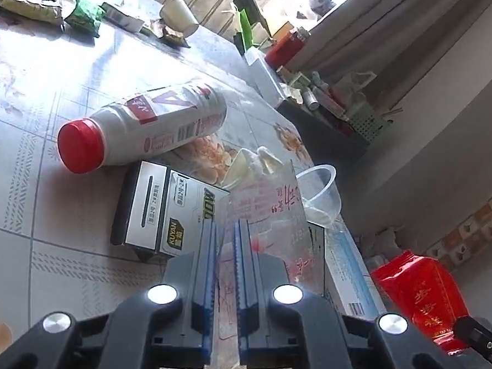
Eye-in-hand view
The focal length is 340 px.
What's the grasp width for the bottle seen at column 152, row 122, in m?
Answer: 0.054
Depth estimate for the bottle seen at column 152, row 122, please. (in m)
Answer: 0.274
